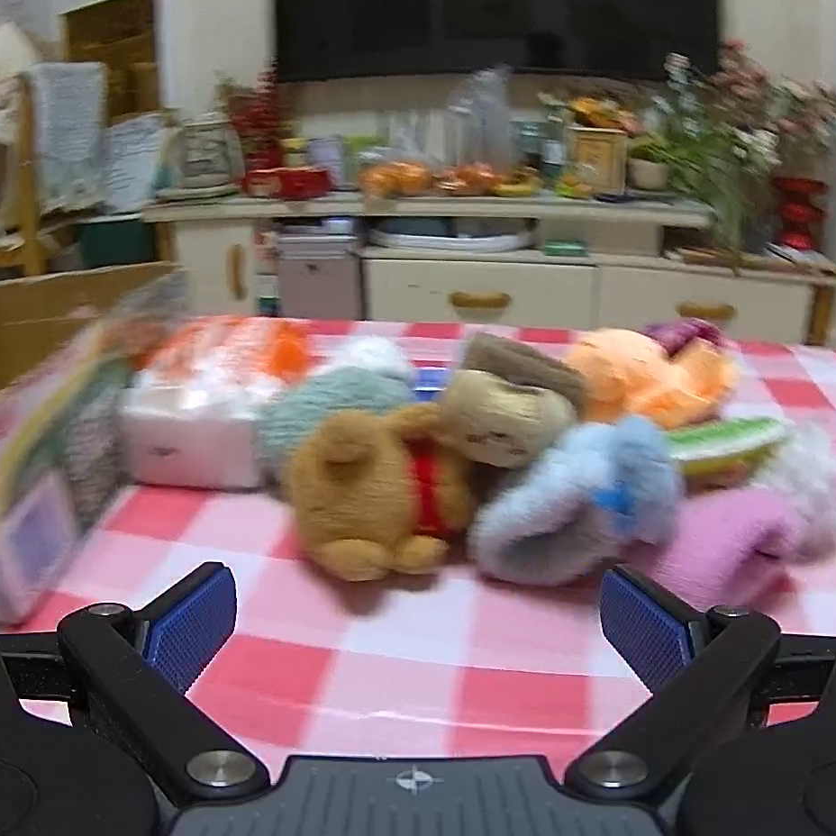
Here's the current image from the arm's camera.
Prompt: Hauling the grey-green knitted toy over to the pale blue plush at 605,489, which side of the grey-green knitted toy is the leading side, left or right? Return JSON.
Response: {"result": "right"}

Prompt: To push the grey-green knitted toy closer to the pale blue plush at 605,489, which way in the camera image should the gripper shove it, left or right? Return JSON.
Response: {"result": "right"}

